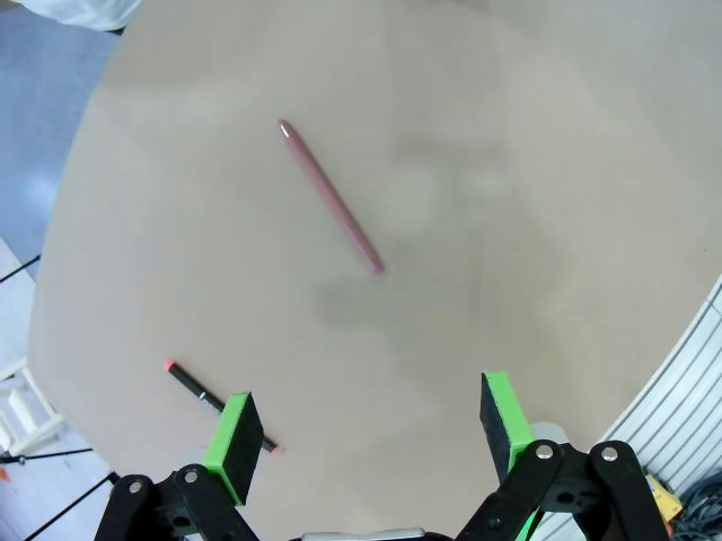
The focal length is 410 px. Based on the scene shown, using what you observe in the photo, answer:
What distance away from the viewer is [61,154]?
1550mm

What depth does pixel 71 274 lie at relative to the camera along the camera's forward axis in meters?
0.394

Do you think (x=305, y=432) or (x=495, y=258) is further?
(x=305, y=432)

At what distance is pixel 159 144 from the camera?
336 mm

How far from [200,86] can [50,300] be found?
0.337m

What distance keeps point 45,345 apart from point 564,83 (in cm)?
65.2

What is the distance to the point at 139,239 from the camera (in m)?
0.360

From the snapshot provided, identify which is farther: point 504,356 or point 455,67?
point 504,356

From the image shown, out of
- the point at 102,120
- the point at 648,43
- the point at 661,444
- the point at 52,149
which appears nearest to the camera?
the point at 648,43

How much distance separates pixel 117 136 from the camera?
34.5cm

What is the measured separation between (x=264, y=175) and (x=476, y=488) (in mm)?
332

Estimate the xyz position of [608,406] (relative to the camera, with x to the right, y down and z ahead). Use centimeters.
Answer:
(20.8, 10.9, 29.1)

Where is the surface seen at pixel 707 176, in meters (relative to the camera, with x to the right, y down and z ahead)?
(0.277, -0.082, 0.237)

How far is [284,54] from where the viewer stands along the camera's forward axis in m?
0.296

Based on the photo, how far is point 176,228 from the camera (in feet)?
1.139

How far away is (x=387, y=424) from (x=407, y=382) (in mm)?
45

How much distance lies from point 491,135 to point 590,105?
8.3 centimetres

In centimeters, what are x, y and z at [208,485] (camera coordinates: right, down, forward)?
(-4.2, 5.6, 9.5)

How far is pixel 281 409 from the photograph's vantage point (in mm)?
357

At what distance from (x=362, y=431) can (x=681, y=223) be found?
32.1 centimetres

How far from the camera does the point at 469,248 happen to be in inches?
11.59

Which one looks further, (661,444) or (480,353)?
(661,444)

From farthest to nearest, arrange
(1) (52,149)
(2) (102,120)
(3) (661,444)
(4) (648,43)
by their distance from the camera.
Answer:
(1) (52,149), (3) (661,444), (2) (102,120), (4) (648,43)
